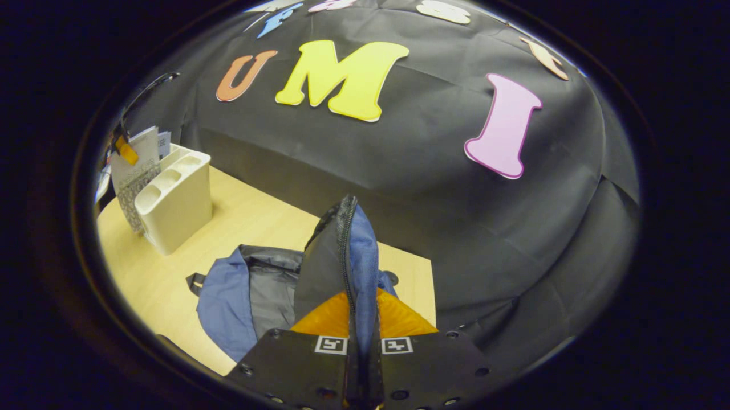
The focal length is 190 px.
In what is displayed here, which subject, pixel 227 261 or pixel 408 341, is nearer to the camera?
pixel 408 341

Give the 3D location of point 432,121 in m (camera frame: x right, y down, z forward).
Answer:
(0.158, -0.257, 0.343)

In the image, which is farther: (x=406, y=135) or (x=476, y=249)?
(x=476, y=249)

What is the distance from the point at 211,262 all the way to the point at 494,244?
70.8 cm

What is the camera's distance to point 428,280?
49.7 cm

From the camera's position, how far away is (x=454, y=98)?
29.6 cm

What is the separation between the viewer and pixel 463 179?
380mm

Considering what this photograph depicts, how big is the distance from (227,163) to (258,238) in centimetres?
46.9

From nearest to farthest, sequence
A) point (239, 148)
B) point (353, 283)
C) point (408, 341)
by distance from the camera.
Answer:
point (408, 341), point (353, 283), point (239, 148)

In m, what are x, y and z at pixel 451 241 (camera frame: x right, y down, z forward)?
(0.253, 0.060, 0.481)

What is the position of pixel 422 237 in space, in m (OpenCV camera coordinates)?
(0.175, 0.049, 0.514)

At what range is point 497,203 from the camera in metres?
0.374

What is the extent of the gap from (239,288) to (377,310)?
31.4 cm

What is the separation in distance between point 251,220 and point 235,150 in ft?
1.153

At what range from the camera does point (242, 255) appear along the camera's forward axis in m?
0.331

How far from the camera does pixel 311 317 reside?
92mm

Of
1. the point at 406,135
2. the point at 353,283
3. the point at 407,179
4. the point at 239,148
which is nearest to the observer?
the point at 353,283

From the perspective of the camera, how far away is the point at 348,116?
1.315 ft

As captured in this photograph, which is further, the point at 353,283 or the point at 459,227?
the point at 459,227

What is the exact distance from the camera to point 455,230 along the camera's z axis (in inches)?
18.12

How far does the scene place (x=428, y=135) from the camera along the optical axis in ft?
1.187

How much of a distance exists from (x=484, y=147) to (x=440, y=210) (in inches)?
8.31

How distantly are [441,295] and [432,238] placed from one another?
248 mm
